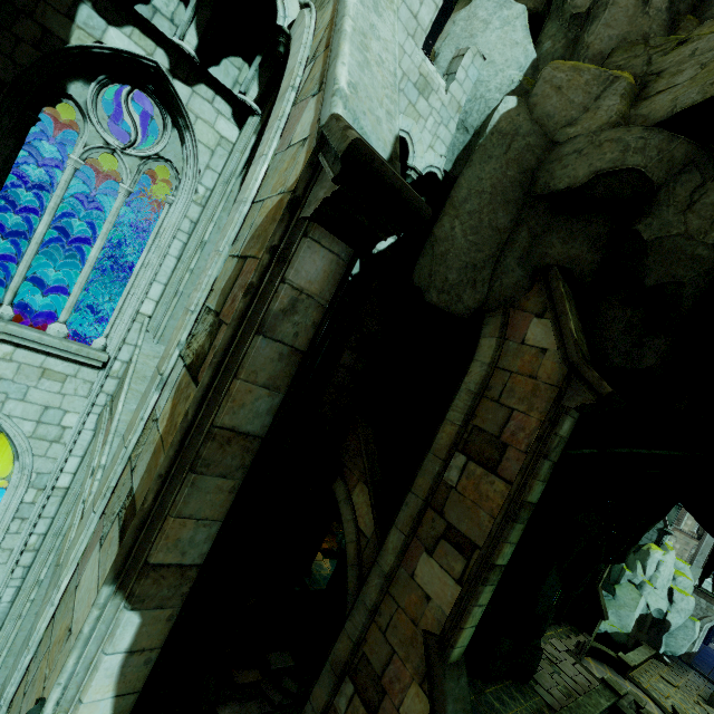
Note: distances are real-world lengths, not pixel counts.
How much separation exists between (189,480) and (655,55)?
1159 centimetres

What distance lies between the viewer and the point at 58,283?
1284cm

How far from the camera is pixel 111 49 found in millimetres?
6008

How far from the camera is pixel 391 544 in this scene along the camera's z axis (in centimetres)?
793

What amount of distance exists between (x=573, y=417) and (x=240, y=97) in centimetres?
876

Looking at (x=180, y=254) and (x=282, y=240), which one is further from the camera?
(x=180, y=254)

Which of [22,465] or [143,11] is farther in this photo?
[22,465]

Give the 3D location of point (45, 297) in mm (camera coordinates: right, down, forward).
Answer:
(-11130, -2130, 12742)

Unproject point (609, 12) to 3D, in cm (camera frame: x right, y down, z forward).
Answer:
(580, -789, 819)

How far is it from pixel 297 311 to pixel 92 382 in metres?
6.48

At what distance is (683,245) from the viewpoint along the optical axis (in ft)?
20.6

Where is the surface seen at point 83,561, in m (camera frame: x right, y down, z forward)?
(-3.14, 2.35, 4.09)

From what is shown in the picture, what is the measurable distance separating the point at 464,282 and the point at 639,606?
36242 mm

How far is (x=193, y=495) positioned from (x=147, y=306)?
5.63 meters

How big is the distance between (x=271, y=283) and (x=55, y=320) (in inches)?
568

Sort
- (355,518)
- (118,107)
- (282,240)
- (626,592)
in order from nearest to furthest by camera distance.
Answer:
(282,240) < (355,518) < (118,107) < (626,592)

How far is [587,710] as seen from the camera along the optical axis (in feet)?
49.0

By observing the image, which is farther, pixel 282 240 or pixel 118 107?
pixel 118 107

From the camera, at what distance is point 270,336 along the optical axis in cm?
299

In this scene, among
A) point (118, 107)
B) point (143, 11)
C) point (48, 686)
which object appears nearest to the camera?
point (48, 686)

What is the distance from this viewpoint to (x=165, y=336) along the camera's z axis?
721 cm

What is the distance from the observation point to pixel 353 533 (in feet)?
29.3

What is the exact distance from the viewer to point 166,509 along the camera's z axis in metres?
3.01
